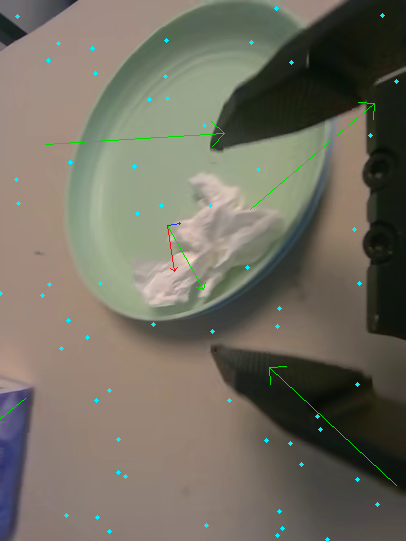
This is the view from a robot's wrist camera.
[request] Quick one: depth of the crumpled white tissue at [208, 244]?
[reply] Approximately 19.0 cm
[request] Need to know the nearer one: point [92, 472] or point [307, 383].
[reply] Point [307, 383]
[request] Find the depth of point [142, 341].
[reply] Approximately 24.1 cm
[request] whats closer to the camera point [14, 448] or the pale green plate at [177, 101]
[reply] The pale green plate at [177, 101]
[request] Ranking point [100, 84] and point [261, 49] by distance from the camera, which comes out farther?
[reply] Point [100, 84]
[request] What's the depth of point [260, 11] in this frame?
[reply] Approximately 19.2 cm
